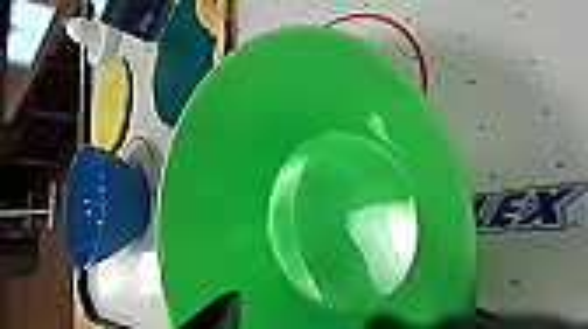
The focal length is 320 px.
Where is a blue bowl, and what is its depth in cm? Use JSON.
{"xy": [106, 194], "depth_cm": 34.8}
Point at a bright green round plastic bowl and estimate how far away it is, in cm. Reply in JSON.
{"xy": [316, 218], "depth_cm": 21.7}
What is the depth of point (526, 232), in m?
0.144
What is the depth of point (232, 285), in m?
0.220
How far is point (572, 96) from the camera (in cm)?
13.7
